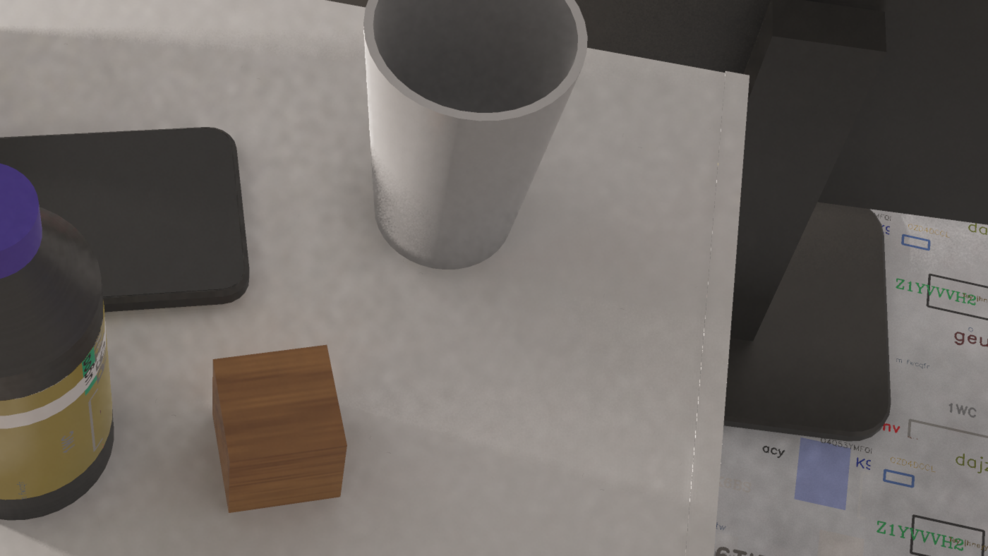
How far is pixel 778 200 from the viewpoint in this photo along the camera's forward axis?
1.031m

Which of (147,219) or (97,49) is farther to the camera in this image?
(97,49)

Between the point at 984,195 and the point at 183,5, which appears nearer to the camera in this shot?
the point at 183,5

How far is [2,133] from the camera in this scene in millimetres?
692

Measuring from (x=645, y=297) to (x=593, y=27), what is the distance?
1.008 feet

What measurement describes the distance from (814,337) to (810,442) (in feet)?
0.217

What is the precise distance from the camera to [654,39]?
97.1 cm

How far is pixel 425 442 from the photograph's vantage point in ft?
2.124

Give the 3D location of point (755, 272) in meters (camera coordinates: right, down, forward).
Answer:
(0.146, -0.003, 1.090)

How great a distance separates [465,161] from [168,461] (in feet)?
0.448

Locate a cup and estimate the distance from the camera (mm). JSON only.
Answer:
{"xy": [452, 156], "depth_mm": 615}

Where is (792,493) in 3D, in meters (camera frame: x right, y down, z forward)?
(0.170, 0.122, 1.112)

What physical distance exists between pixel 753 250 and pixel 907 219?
194 mm

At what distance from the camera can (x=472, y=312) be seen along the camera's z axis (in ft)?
2.220

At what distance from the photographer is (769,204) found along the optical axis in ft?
3.397

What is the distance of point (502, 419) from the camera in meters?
0.656

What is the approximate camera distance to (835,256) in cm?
119.2
